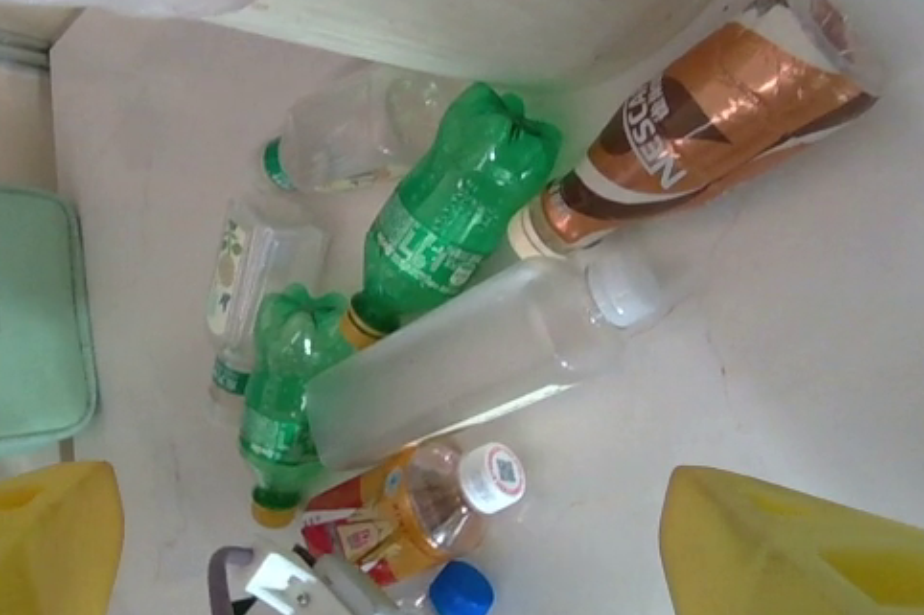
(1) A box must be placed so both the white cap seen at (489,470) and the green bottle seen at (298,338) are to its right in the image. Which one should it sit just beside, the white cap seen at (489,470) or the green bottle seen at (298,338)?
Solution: the green bottle
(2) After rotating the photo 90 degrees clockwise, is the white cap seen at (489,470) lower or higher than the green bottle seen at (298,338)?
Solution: lower
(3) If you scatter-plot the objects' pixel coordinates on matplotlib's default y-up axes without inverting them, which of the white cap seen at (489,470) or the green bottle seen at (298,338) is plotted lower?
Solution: the green bottle
